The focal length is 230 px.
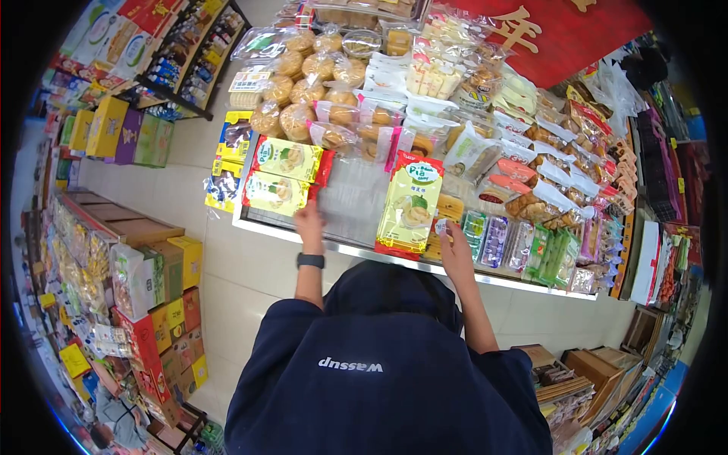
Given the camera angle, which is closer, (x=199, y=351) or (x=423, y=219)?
(x=423, y=219)

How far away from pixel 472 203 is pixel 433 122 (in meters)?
0.32

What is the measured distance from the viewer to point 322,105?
51.9 centimetres

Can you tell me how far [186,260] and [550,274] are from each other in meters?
2.01

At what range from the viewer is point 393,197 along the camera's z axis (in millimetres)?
504

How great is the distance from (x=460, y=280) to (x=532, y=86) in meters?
0.69

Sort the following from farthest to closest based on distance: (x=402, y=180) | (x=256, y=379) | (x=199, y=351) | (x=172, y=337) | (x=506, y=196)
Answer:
(x=199, y=351) → (x=172, y=337) → (x=506, y=196) → (x=402, y=180) → (x=256, y=379)

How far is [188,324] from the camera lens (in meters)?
1.33

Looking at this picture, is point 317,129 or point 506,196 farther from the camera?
point 506,196

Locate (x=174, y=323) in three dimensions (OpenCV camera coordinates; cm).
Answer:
(-131.7, 63.7, 115.4)

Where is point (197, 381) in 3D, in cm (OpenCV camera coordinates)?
(-138.0, 125.1, 128.8)

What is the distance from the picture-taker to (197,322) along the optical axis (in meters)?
1.47

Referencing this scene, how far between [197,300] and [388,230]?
5.756 feet

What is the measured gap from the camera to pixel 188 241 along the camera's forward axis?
53.67 inches

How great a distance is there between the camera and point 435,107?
51.0 centimetres

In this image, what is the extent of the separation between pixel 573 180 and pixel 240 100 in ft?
3.73

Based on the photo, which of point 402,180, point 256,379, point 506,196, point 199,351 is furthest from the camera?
point 199,351

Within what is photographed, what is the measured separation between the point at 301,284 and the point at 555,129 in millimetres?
835

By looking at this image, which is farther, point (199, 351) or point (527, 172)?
point (199, 351)

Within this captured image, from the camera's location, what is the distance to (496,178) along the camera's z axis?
22.00 inches

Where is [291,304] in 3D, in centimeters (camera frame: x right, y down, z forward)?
(-14.2, 14.6, 44.3)

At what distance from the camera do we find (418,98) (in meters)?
0.52

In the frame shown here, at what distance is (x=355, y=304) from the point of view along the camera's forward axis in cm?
47.4
